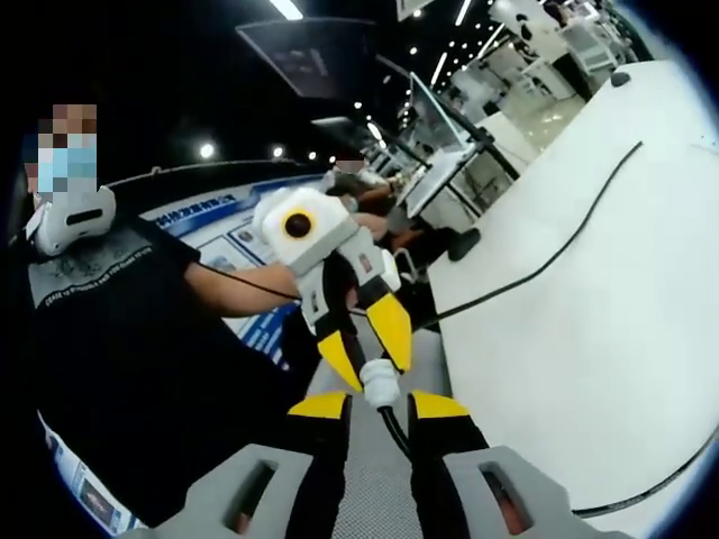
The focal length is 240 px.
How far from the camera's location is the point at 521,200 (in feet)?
1.42

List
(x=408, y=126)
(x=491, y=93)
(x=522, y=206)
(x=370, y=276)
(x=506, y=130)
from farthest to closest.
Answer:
(x=408, y=126) → (x=491, y=93) → (x=506, y=130) → (x=522, y=206) → (x=370, y=276)

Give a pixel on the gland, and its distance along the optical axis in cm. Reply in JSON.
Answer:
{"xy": [381, 383], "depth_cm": 11.0}

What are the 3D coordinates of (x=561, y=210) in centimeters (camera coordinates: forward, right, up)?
(30.1, 32.8, 11.8)

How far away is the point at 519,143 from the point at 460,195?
0.75 meters

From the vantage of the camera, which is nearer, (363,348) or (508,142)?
(363,348)

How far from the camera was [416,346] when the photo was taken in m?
0.38

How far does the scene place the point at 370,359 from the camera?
346 millimetres

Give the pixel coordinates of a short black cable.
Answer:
(393, 431)

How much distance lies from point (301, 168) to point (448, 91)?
11.853ft

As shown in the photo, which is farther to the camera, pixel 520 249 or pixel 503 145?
pixel 503 145

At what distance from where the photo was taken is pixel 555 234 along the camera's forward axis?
11.38 inches

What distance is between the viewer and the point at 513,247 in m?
0.37

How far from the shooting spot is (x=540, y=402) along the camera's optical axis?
0.543 feet

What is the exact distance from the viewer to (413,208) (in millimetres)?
627

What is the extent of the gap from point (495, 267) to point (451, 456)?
1.304 feet

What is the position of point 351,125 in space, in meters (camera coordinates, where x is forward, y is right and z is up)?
(1.193, -0.117, 0.909)

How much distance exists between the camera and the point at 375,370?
0.12 m

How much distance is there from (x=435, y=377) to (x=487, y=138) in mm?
653
